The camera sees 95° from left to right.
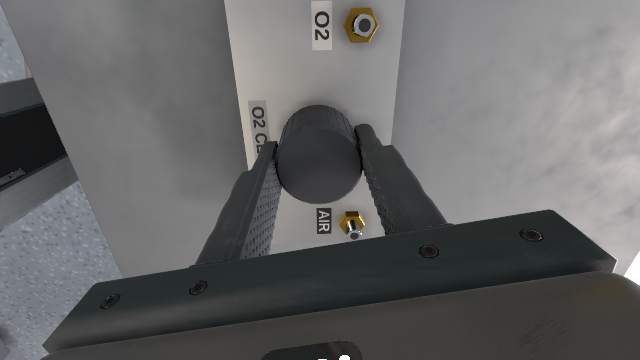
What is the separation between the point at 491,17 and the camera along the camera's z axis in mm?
242

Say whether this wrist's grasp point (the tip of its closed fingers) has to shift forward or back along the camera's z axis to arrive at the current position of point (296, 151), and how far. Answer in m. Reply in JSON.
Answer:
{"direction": "back", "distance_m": 0.036}

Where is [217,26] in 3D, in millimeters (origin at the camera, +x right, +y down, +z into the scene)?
(-84, -126, 241)

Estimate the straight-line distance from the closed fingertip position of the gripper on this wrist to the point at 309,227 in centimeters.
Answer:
8.5

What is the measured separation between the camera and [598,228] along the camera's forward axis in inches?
13.64

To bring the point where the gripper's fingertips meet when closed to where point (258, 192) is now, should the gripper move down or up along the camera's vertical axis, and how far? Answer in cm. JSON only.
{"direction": "down", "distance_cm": 2.8}

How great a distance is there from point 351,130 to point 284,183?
54 millimetres

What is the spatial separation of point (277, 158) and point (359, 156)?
0.160 ft

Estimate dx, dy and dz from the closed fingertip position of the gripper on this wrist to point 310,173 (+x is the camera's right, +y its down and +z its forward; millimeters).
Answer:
(-5, 18, -29)

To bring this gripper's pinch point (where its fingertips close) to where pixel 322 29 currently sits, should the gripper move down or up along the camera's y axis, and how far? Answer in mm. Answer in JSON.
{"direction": "up", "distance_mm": 75}

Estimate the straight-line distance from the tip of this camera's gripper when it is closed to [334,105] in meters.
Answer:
0.034

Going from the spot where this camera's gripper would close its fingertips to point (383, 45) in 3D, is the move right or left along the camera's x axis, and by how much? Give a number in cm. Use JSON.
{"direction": "right", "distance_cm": 4.3}

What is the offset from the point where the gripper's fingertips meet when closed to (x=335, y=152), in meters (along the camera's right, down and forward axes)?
(0.010, 0.006, -0.035)

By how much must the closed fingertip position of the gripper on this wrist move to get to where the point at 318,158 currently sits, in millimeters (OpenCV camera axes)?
(0, 9, -33)

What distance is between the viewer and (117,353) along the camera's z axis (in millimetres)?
61

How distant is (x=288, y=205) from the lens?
250mm

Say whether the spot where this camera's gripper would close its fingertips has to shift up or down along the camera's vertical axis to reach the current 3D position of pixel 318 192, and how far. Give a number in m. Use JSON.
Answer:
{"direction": "down", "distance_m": 0.030}

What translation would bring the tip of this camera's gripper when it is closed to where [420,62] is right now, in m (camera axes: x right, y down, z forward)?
(0.089, -0.081, 0.050)

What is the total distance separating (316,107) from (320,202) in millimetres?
65

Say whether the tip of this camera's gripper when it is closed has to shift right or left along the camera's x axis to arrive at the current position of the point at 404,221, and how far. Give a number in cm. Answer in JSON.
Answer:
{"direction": "right", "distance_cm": 3.0}
